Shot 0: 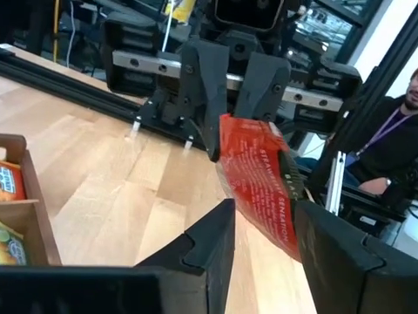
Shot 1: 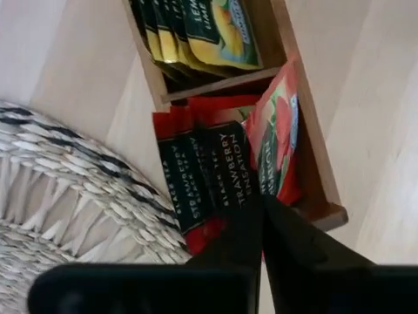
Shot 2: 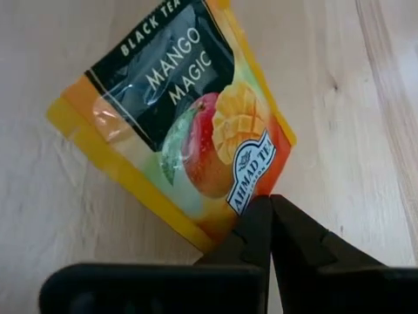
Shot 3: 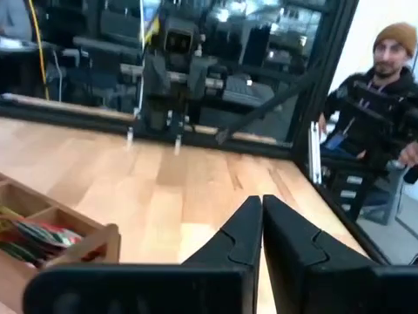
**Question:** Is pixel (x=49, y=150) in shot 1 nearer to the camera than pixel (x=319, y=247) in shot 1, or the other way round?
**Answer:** pixel (x=319, y=247) in shot 1

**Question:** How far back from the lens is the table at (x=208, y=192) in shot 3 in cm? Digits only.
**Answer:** 50

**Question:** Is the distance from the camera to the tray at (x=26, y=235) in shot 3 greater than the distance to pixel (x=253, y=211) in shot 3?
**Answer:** Yes.

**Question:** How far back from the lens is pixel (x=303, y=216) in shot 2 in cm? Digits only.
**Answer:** 8

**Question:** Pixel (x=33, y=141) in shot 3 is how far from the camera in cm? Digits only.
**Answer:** 57

